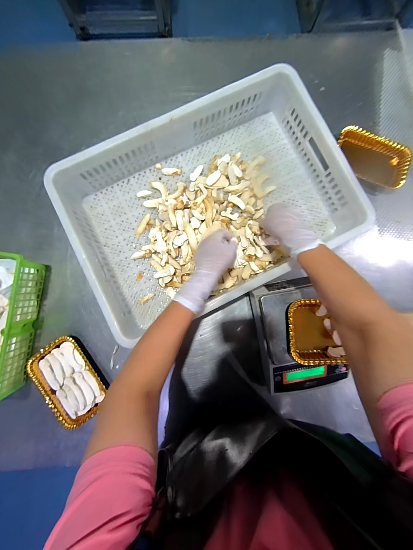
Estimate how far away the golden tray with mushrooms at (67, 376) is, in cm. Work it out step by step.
Edge pixels: (47, 345), (93, 416)
Actual span ≈ 19.9 cm
Span in the image = √((93 - 47)² + (416 - 345)²) = 85 px
Focal length ≈ 190 px
Distance = focal length × actual span / span in the image = 190 × 19.9 / 85 = 44.5 cm
